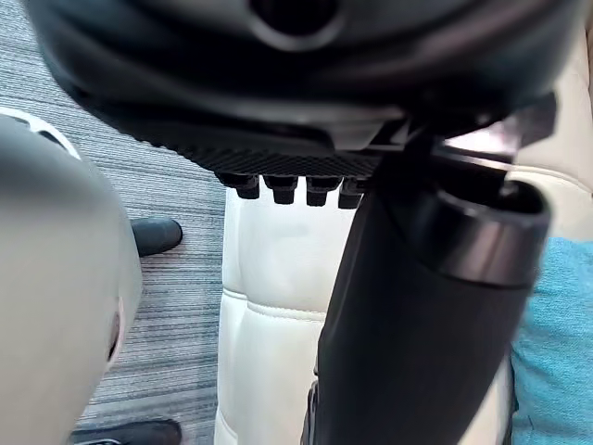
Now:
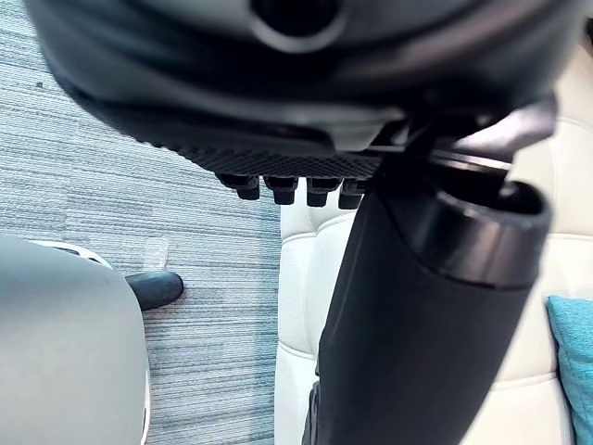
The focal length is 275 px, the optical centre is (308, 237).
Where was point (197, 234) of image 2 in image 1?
[134, 172]
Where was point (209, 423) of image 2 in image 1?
[154, 371]
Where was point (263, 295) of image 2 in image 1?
[213, 243]
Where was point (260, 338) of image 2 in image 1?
[210, 288]
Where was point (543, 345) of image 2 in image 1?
hidden
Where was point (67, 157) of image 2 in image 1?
out of view
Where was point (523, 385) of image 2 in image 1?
hidden
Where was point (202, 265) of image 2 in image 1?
[140, 208]
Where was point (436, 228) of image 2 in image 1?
on the gripper
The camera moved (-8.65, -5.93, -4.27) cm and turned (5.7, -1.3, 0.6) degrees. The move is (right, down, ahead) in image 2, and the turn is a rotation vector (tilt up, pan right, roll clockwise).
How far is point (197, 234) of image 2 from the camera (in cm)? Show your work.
Match in image 1: (134, 172)
Lens distortion: small
Without the rotation = (134, 172) rotated by (-5.7, 1.3, -0.6) degrees = (145, 203)
Parallax in x = 145 - 197 = -52 px
Pixels from centre = 145 - 308 = -163 px
Depth = (focal length · move right - pixels from centre · move ahead) / parallax = (275 · (-8.65) - (-163) · (-4.27)) / (-52) = (-2378.75 - 696.01) / (-52) = -3074.76 / (-52) = 59.1 cm
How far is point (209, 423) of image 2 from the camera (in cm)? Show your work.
Match in image 1: (154, 371)
Lens distortion: small
Without the rotation = (154, 371) rotated by (-5.7, 1.3, -0.6) degrees = (155, 406)
Parallax in x = 155 - 209 = -54 px
Pixels from centre = 155 - 308 = -153 px
Depth = (focal length · move right - pixels from centre · move ahead) / parallax = (275 · (-8.65) - (-153) · (-4.27)) / (-54) = (-2378.75 - 653.31) / (-54) = -3032.06 / (-54) = 56.1 cm
